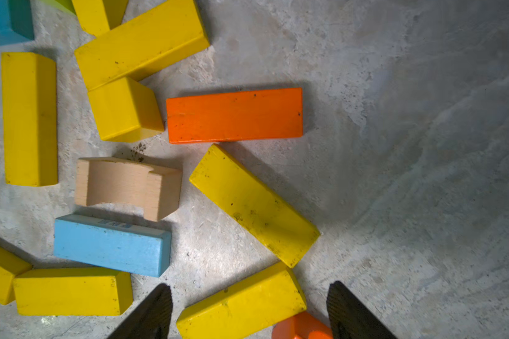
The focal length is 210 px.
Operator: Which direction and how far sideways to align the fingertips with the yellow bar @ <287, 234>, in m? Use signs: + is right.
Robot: +0.029
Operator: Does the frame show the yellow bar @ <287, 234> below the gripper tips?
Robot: no
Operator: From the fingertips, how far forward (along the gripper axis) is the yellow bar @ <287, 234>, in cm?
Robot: 4.6
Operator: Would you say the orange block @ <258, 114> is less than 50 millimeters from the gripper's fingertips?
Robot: no
